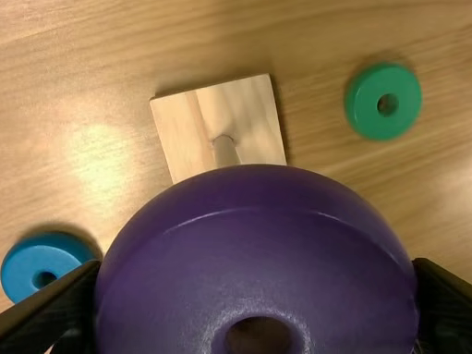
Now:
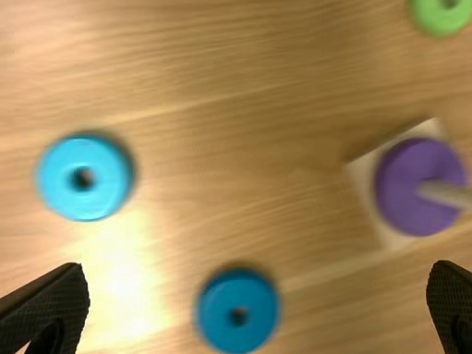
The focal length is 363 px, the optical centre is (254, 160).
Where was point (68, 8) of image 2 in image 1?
out of view
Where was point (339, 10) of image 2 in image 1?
out of view
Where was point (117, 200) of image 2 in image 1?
out of view
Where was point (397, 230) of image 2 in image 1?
hidden
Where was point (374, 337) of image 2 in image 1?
hidden
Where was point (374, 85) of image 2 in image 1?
[177, 17]
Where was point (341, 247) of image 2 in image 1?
hidden
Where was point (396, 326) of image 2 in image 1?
hidden
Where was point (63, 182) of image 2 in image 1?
out of view
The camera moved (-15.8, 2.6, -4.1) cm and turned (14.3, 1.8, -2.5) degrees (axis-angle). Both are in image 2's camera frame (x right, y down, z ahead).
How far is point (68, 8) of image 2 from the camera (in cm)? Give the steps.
Match in image 1: out of view, so can't triangulate
Estimated depth ≈ 25.6 cm
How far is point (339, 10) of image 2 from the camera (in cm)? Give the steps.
Match in image 1: out of view, so can't triangulate
Estimated depth ≈ 29.0 cm
